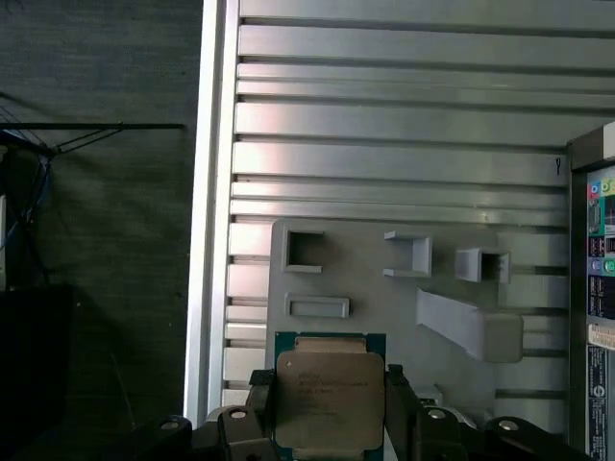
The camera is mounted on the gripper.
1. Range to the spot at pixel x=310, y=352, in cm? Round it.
15 cm
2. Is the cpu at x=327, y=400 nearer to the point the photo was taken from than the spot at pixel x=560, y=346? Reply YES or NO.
YES
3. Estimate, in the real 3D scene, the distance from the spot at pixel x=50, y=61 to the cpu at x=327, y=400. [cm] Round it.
155 cm
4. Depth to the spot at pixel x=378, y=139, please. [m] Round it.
0.38 m
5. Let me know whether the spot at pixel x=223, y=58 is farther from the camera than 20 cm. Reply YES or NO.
YES
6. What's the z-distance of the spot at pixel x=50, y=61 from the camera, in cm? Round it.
126 cm
